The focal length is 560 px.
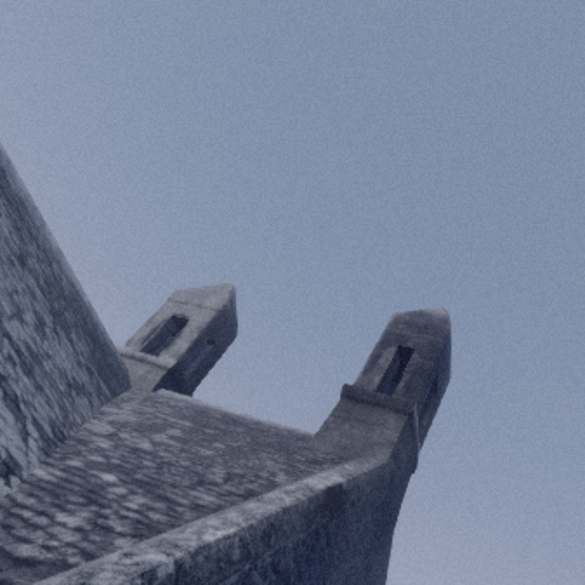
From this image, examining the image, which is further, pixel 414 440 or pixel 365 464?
pixel 414 440

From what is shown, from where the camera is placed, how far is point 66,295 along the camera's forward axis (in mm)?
9613

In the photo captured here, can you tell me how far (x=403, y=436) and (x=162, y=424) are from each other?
13.1 ft

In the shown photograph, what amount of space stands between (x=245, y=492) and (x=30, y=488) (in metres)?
2.19

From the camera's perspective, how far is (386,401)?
9545mm

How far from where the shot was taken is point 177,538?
12.4ft

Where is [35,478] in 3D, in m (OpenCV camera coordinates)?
(-2.42, 1.78, 5.07)

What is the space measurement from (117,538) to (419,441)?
7.42 metres

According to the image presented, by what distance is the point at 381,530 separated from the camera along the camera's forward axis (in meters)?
8.66

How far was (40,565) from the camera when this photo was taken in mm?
3504

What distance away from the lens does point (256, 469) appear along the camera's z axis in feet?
22.7

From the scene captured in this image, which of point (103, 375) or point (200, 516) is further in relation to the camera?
point (103, 375)

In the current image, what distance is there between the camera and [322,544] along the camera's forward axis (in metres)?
6.04

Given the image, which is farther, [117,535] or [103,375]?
[103,375]

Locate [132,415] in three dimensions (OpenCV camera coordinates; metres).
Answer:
(-2.52, 2.00, 8.62)

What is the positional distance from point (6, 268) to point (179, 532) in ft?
14.8

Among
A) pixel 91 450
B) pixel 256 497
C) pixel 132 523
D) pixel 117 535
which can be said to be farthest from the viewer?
pixel 91 450

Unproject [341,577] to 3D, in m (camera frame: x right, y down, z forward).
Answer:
(0.67, 3.92, 7.16)

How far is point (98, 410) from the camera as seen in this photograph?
8447mm

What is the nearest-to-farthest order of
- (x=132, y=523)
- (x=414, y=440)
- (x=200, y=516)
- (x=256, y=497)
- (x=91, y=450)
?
(x=132, y=523)
(x=200, y=516)
(x=256, y=497)
(x=91, y=450)
(x=414, y=440)

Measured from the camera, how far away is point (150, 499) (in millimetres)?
5122

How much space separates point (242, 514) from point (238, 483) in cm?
165

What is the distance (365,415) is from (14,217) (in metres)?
6.34
